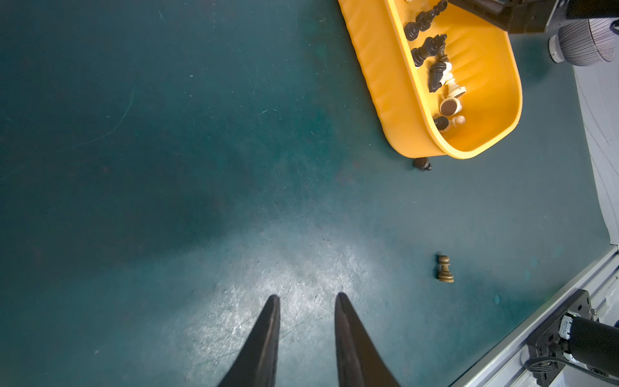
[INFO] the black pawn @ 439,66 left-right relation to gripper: right
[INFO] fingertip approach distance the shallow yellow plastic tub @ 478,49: 23.3 cm
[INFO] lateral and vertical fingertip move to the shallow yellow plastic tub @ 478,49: right by 20.2 cm, then up by 11.0 cm
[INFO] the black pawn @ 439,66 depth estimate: 26.5 cm
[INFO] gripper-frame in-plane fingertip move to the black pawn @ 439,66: right by 16.3 cm, then up by 9.3 cm
